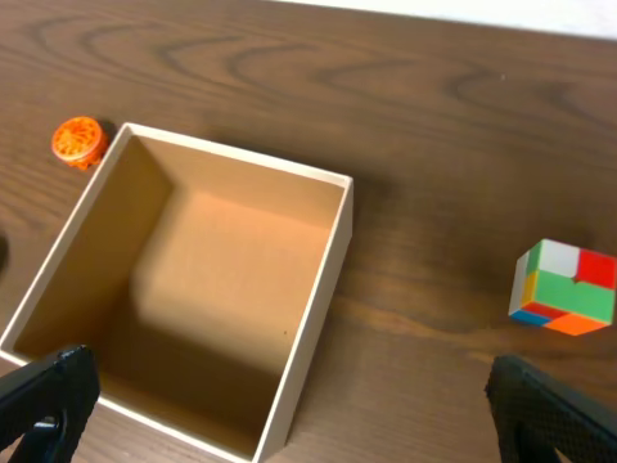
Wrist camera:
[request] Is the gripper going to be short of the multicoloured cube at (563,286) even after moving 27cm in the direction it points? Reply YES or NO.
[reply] NO.
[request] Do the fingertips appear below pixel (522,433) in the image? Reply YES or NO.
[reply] NO.
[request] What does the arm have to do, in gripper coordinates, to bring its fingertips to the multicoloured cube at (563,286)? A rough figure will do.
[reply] Move 19cm right, 8cm down and 17cm forward.
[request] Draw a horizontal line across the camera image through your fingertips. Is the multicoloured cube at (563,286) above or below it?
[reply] In the camera image, the multicoloured cube at (563,286) is above the fingertips.
